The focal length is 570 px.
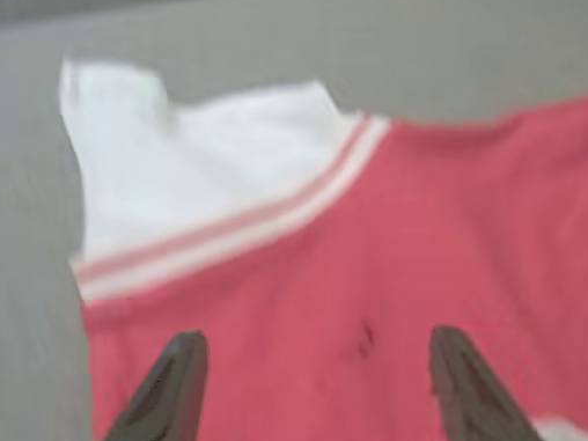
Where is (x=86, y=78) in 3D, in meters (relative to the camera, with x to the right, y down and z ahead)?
(-0.099, -0.067, 0.285)

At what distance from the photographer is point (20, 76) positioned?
1.022 ft

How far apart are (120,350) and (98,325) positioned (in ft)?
0.043

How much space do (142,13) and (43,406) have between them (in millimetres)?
272

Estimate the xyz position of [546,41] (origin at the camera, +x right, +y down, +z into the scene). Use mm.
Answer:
(168, -119, 386)

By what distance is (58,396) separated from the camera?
18.2 centimetres

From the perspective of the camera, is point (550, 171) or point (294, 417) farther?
point (550, 171)

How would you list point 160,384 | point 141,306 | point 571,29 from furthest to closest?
point 571,29, point 141,306, point 160,384

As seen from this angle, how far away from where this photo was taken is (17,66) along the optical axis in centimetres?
31.8

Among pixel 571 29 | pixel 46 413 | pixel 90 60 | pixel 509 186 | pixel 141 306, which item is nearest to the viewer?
pixel 46 413

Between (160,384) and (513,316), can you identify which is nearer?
(160,384)

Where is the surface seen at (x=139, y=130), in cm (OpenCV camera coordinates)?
(-7.0, -4.0, 26.6)

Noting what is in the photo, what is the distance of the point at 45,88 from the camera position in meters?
0.305

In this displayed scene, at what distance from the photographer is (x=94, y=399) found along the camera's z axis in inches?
7.13

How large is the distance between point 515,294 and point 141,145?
0.173 metres

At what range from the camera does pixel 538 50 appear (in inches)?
14.74

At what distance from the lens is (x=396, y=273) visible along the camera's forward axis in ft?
0.743

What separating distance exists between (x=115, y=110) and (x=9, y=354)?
125 millimetres

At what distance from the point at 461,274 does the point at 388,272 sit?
0.030m

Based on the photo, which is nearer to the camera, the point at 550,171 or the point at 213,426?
the point at 213,426

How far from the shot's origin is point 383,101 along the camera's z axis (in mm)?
314

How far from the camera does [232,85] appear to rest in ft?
1.036

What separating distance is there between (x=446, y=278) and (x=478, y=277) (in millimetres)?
13
